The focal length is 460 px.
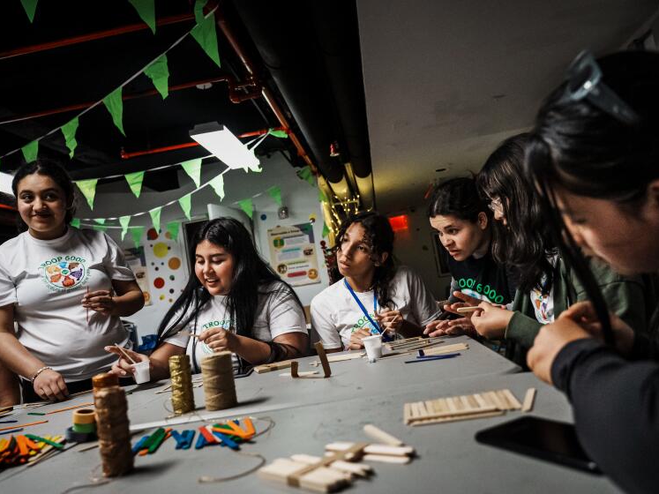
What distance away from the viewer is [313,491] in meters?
0.68

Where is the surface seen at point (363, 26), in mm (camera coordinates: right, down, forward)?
(243, -1544, 3216)

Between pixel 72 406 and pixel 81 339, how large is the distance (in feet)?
1.55

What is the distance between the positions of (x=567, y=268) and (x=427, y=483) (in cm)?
116

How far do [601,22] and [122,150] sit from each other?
5217 millimetres

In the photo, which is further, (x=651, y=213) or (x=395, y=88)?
(x=395, y=88)

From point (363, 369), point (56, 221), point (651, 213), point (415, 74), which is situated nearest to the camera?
point (651, 213)

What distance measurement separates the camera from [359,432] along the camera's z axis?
2.96ft

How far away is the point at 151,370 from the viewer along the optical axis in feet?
6.93

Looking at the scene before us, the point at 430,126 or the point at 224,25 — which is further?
the point at 430,126

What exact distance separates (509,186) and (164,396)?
5.12 feet

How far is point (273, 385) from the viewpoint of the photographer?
1.60m

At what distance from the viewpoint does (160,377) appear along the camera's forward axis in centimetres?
220

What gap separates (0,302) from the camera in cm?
215

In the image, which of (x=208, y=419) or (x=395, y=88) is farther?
(x=395, y=88)

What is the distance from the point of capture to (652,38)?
388cm

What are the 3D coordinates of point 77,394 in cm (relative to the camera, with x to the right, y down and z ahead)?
(-112, 66, 207)

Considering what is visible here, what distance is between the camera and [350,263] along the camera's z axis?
2.66 metres

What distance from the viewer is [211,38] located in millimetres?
2418

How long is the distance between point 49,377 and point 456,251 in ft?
6.54

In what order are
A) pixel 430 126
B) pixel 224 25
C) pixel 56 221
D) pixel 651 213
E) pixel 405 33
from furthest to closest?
1. pixel 430 126
2. pixel 405 33
3. pixel 224 25
4. pixel 56 221
5. pixel 651 213

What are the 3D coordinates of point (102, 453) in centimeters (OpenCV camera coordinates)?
(-43, 40, 89)

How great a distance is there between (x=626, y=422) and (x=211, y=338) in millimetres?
1557
